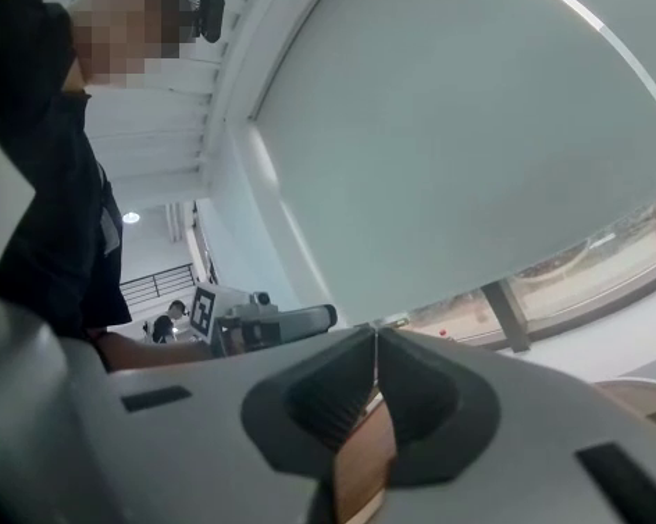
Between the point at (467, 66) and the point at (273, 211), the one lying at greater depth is the point at (273, 211).
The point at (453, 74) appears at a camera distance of 447 millimeters.
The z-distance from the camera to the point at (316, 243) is 1315 millimeters.
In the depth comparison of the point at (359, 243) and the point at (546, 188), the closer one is the point at (546, 188).
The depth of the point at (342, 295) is 1275 millimeters.
